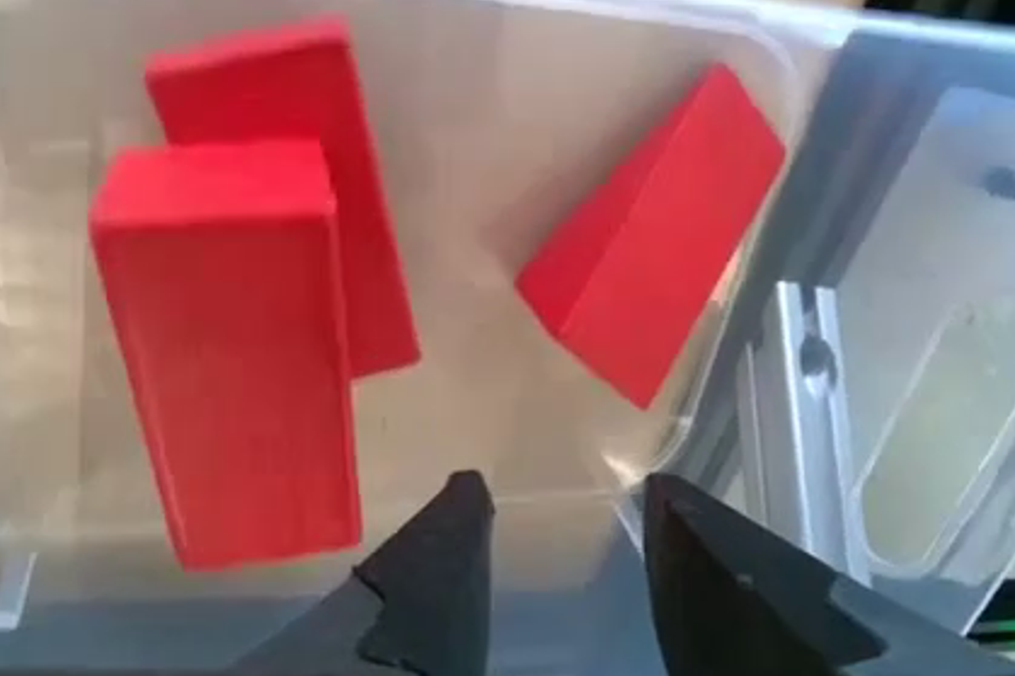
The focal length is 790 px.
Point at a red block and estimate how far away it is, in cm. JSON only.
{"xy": [214, 214], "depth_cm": 9.6}
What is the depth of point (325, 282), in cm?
10.3
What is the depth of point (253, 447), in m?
0.11
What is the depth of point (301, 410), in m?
0.11
